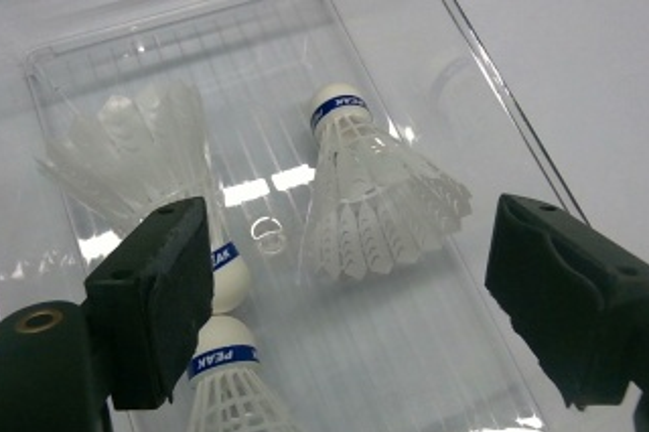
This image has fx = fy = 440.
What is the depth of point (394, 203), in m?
0.174
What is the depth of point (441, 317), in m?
0.192
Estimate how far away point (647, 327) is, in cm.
7.2
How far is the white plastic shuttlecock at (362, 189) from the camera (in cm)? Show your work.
Actual span ~ 6.3 cm
Opposite edges: (302, 257), (402, 145)
Apparent span = sqrt((402 - 302)**2 + (257 - 145)**2) = 150 px
Depth = focal length * actual span / apparent span = 440 * 6.3 / 150 = 18.5 cm
